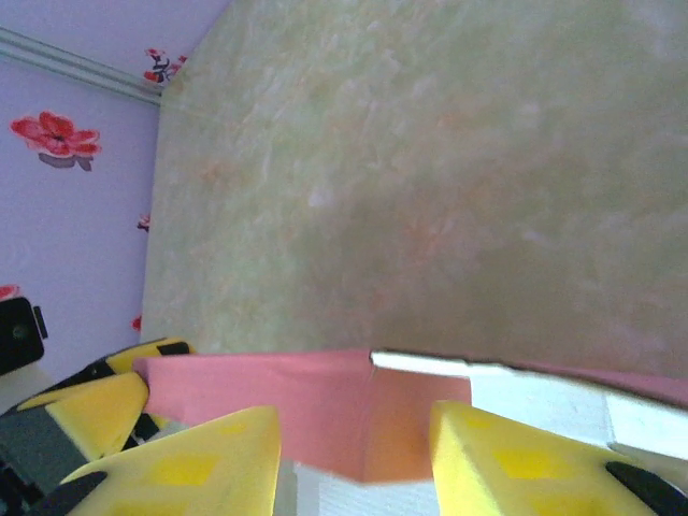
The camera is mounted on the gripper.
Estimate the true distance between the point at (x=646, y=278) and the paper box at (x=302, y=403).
It comes to 14.1 cm.

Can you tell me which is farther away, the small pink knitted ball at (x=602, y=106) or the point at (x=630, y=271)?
I don't see a small pink knitted ball.

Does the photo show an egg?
No

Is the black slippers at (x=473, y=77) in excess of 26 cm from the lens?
I don't see any black slippers in this image.

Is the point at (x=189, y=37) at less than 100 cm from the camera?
Yes

